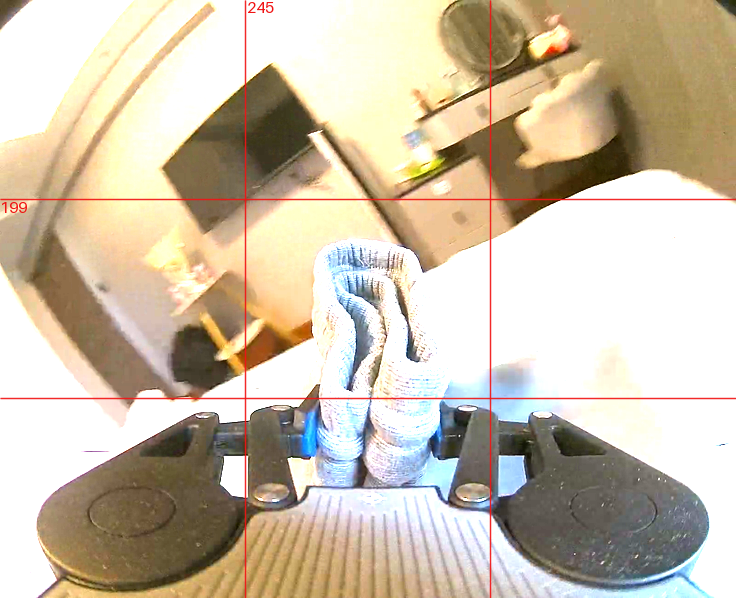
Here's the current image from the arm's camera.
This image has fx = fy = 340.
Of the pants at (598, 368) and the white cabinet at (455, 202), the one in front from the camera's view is the pants.
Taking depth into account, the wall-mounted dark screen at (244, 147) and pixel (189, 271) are 0.79 metres apart.
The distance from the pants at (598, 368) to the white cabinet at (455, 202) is 1.24 metres.
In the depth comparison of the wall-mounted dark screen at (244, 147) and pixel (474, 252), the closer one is pixel (474, 252).
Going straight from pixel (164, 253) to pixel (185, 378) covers 0.85 metres.
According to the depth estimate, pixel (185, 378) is 2.05 metres from the camera.
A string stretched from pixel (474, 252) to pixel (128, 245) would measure 2.53 metres.
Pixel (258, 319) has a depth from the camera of 2.11 metres.
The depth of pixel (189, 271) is 1.82 metres.
